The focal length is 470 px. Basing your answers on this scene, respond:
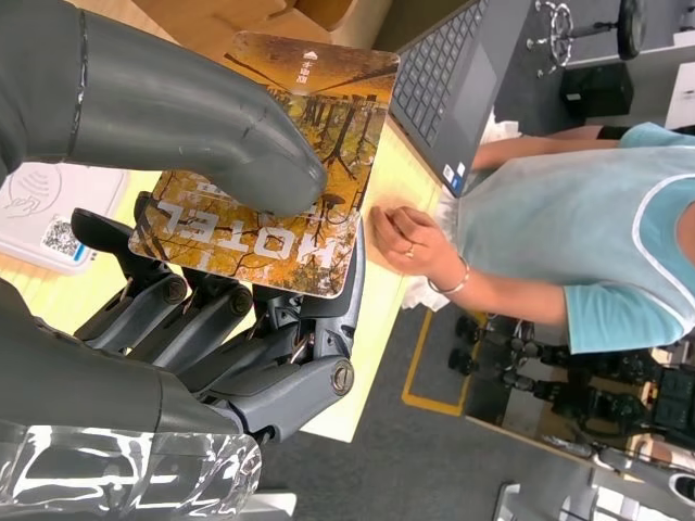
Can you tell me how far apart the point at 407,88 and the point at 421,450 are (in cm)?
210.7

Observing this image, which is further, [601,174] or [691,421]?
[691,421]

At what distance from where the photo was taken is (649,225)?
0.80 m

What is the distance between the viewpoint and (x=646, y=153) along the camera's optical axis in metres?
0.86

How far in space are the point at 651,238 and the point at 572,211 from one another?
123 millimetres

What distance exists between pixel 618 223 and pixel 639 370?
140.2 cm

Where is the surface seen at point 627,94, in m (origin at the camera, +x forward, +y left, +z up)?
(2.771, -1.568, 0.934)

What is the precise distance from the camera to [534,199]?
89.6cm

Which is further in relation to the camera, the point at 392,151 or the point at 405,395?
the point at 405,395

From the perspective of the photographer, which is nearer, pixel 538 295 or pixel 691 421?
pixel 538 295

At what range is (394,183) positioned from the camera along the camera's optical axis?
0.58m

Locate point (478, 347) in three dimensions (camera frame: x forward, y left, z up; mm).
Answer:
(2544, -689, -466)

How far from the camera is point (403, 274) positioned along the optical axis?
0.61 metres

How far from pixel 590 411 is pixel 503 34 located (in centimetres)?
179.3

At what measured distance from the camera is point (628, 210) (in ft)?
2.68

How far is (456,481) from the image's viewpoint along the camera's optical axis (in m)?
2.66

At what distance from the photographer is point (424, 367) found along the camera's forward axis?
2200 mm

